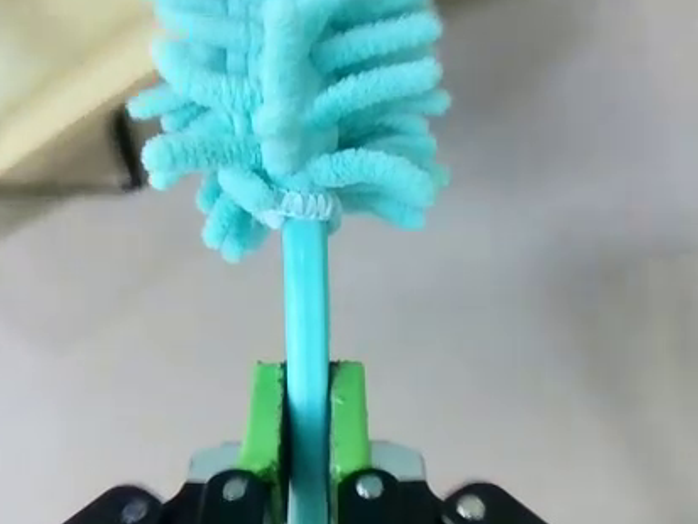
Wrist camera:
- Find the distance between the turquoise duster seen at (296, 46) and the camera.
- The depth at the turquoise duster seen at (296, 46) is 11.7 cm.
- Let me know the depth of point (350, 401).
- The depth at point (350, 401) is 13.5 cm.
- Point (139, 511) vs point (570, 242): is the first one nearer the camera?
- Yep
- how far point (612, 404) from the turquoise duster seen at (296, 46)
- From point (612, 404) to the turquoise duster seen at (296, 46) it is 33.8 cm.
